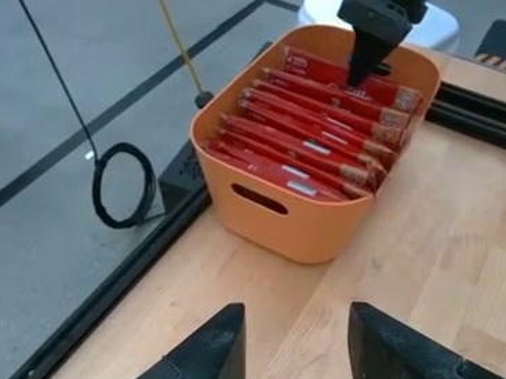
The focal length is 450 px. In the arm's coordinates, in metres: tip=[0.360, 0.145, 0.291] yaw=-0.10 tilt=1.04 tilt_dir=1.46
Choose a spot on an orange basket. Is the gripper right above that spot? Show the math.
Orange basket: pixel (291, 226)
Where the gripper would land: below the picture
Error right in the picture ≈ 0.022 m
Error up in the picture ≈ 0.226 m
Picture right, in the arm's axes = (cos(yaw), sin(yaw)) = (cos(-0.10), sin(-0.10)) = (0.995, -0.100)
Picture up, in the arm's axes = (-sin(yaw), cos(yaw)) = (0.100, 0.995)
Move = error right × picture right + error up × picture up = 0.022 × (0.995, -0.100) + 0.226 × (0.100, 0.995) = (0.044, 0.223) m
New position = tip + move = (0.360, 0.145) + (0.044, 0.223) = (0.404, 0.368) m
Distance to move = √(0.044² + 0.223²) = 0.227 m
Lined up (within 0.02 m)? 0.227 ≥ 0.02, so no
